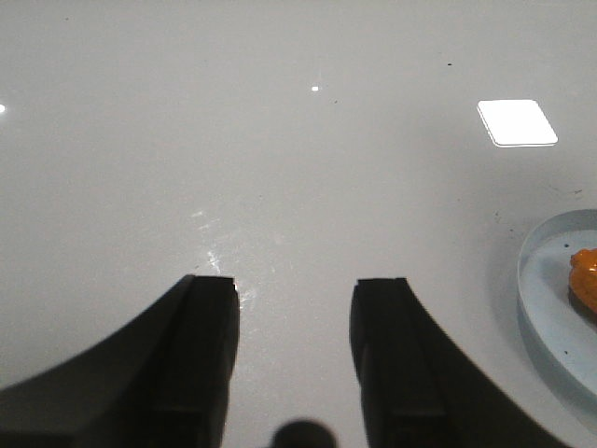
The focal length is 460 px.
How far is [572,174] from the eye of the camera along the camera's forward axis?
18.36 inches

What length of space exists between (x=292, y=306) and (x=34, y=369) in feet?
0.609

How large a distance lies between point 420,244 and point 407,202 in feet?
0.158

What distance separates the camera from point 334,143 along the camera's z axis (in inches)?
18.91

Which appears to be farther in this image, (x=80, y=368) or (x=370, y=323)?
(x=370, y=323)

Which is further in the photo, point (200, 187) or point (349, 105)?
point (349, 105)

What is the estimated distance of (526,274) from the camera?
1.262 ft

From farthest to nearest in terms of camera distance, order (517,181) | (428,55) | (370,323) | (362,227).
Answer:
(428,55)
(517,181)
(362,227)
(370,323)

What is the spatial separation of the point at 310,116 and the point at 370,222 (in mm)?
157

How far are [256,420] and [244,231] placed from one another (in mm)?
154

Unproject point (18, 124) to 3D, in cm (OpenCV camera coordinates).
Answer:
(-29.2, -8.2, 47.9)

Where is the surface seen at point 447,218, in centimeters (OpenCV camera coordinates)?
(13.6, 1.4, 42.1)

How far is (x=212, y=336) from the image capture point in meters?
0.092

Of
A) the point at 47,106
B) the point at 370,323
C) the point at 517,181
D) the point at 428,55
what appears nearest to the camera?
the point at 370,323

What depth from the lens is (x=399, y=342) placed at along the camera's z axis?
9.0cm

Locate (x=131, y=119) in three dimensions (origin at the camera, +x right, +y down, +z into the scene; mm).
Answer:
(-180, -89, 491)

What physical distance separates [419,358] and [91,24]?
2.153ft

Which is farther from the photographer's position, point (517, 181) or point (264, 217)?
point (517, 181)

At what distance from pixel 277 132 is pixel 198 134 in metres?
0.083

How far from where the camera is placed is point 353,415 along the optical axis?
1.012 feet

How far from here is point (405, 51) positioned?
0.598 metres

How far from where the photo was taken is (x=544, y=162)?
474mm

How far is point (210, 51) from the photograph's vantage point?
57.9 cm
